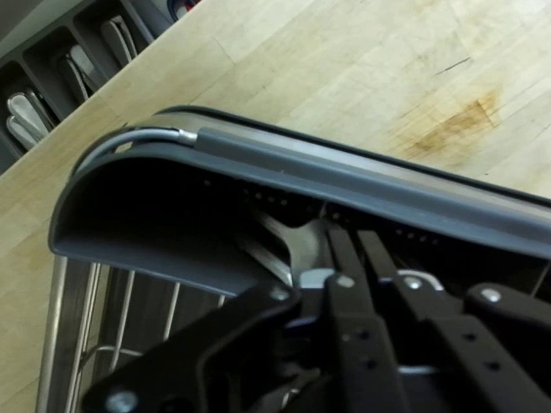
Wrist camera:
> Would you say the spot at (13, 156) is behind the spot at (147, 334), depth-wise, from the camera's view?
yes
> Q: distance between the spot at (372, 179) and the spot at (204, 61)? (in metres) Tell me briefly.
The spot at (204, 61) lies at a distance from the spot at (372, 179) of about 0.165 m.
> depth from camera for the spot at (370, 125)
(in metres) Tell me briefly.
From the lens, the spot at (370, 125) is about 0.328 m away.
